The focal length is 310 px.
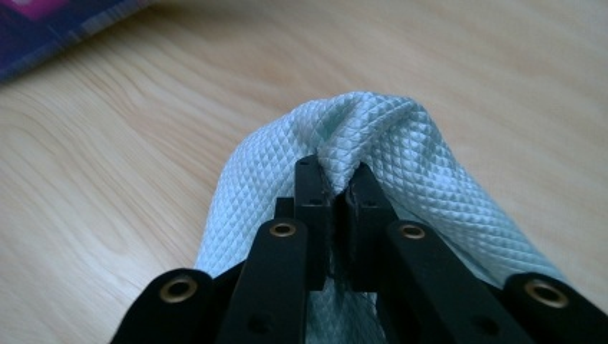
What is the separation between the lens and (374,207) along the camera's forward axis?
74 millimetres

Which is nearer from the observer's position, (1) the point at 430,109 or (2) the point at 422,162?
(2) the point at 422,162

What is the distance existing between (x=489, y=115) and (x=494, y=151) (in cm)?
2.4

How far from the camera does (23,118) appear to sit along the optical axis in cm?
17.4

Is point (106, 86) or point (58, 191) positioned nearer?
point (58, 191)

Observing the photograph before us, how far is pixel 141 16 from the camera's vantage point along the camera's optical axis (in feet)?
0.67

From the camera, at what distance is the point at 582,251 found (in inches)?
6.10

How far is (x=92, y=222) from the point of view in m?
0.15

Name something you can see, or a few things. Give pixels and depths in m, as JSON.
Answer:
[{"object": "pale blue cloth", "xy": [400, 154], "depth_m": 0.096}]

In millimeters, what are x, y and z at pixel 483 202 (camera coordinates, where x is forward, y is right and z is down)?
(100, 59, 10)

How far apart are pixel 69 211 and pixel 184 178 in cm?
5.8

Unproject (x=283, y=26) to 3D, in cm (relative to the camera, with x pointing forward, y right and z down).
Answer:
(20.3, -1.3, -9.6)

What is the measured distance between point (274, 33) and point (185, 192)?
11.6cm

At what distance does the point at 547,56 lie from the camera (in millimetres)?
199

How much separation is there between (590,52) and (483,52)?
0.07m

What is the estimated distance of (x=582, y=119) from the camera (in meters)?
0.18

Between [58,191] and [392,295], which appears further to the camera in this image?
[58,191]

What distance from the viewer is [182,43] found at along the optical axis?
196 mm
